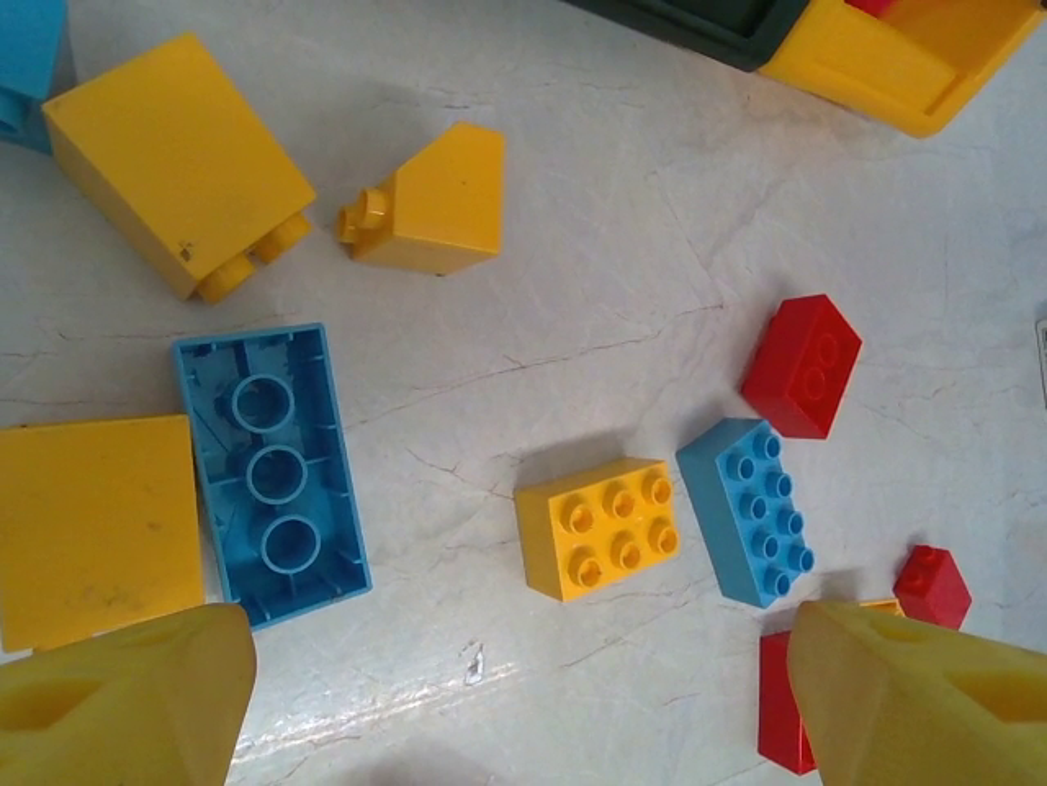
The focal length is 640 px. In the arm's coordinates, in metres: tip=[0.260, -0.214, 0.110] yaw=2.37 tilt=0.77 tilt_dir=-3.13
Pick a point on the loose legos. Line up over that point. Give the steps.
Loose legos: at (597, 524)
Where the gripper would land: (350, 560)
Offset right in the image ≈ 0.076 m
Offset up in the image ≈ 0.002 m
Image right, in the arm's axes = (cos(yaw), sin(yaw)) = (cos(2.37), sin(2.37)) = (-0.717, 0.697)
Image up, in the arm's axes = (-sin(yaw), cos(yaw)) = (-0.697, -0.717)
Move = offset right · image right + offset up · image up = 0.076 · (-0.717, 0.697) + 0.002 · (-0.697, -0.717) = (-0.056, 0.052) m
Target = tip + move = (0.260, -0.214) + (-0.056, 0.052) = (0.204, -0.162) m
Length of the move = √((-0.056)² + 0.052²) = 0.076 m
Lined up before moving (within 0.02 m)? 0.076 ≥ 0.02, so no
